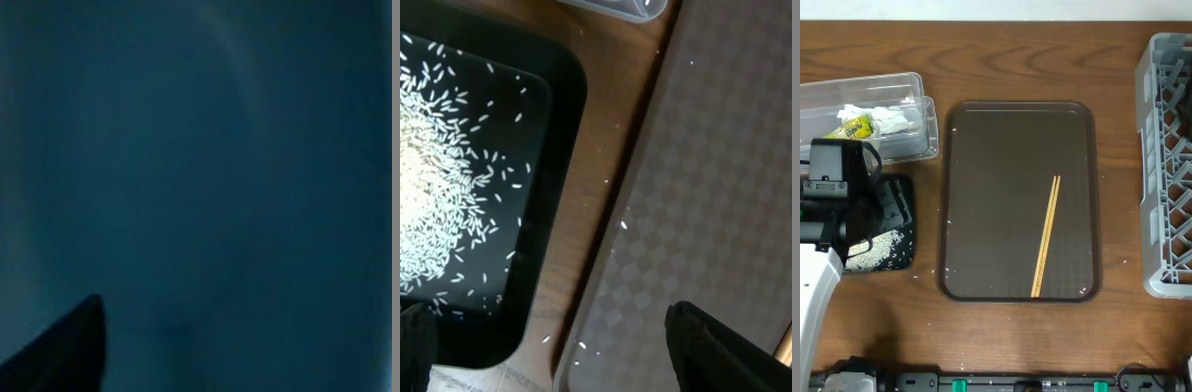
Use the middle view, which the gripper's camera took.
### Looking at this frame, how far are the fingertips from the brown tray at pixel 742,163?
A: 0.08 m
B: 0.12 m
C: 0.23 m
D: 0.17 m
C

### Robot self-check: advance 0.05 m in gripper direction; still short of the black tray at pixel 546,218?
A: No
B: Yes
B

